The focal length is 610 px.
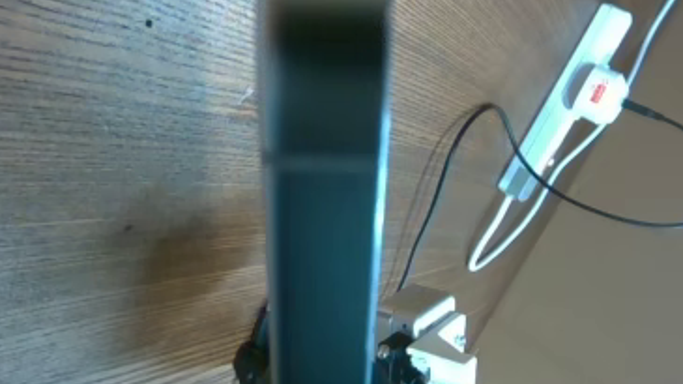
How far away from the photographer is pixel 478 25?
0.378 metres

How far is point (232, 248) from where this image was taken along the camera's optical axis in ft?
0.951

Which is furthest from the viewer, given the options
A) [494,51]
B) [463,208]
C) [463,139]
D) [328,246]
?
[463,208]

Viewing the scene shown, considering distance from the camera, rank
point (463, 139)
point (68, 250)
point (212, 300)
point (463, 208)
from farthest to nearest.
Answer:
point (463, 208)
point (463, 139)
point (212, 300)
point (68, 250)

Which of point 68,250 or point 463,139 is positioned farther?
point 463,139

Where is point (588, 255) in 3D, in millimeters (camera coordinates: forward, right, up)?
(972, 391, -101)

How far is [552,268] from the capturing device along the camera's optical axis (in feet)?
3.273

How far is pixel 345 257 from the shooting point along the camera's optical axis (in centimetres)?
5.3

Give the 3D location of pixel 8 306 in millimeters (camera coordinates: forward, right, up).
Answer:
(199, -111, -38)

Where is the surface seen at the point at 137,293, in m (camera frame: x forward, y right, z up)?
(0.251, -0.085, -0.042)

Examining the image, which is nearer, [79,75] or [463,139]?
[79,75]

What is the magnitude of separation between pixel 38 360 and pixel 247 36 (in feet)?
0.471

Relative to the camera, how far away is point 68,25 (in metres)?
0.165

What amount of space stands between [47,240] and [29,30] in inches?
2.90

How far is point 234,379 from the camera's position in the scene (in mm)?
370

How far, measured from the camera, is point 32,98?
0.168m

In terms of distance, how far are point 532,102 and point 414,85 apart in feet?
0.821

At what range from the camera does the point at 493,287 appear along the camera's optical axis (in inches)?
35.55

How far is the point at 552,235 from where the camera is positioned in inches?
39.29

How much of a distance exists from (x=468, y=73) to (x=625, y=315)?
2.288 ft

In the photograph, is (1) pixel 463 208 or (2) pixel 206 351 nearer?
(2) pixel 206 351

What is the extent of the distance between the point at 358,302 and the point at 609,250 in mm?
998

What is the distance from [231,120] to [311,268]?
0.638ft
